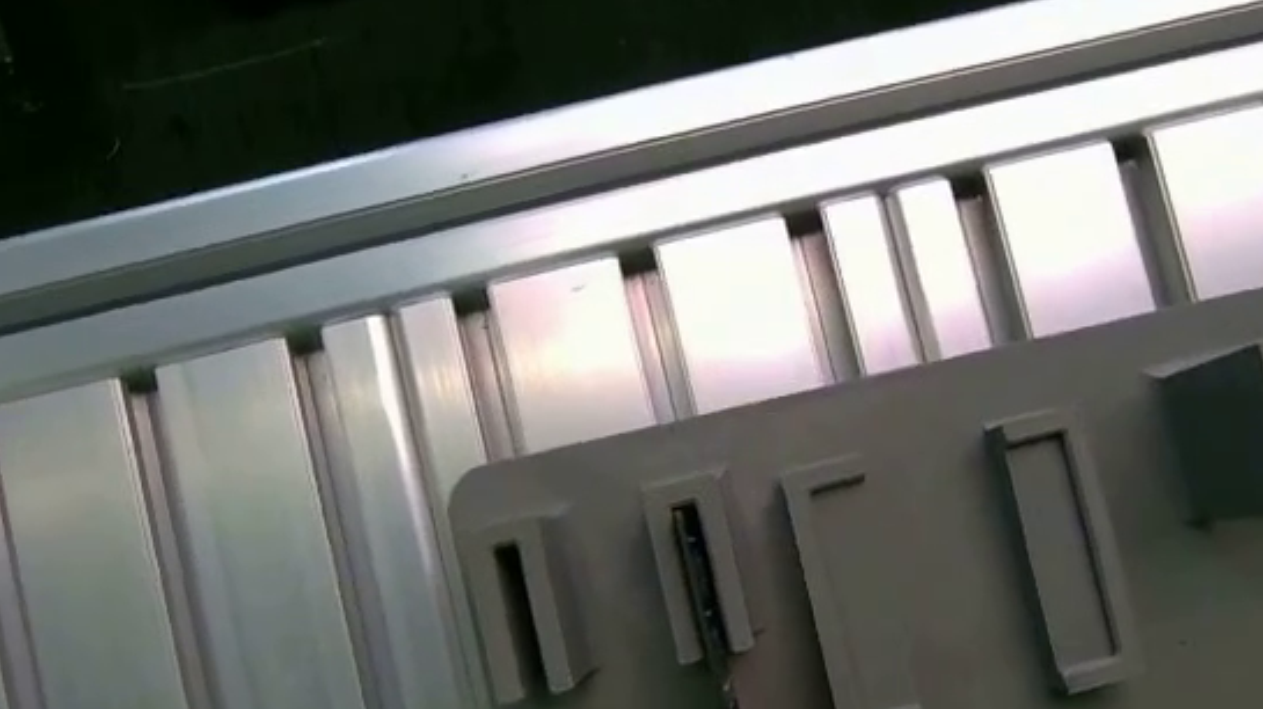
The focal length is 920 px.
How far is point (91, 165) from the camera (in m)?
1.041
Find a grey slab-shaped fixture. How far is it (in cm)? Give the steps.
Location: (1041, 448)
Endpoints: (1034, 413), (1102, 685)
Apparent size = √((1102 − 1034)² + (685 − 413)²) = 280 px
True size ≈ 5.9 cm
Distance = focal length × true size ÷ apparent size = 920 × 5.9 ÷ 280 = 19.4 cm
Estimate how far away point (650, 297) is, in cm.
21.4
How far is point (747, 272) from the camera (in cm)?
21.3
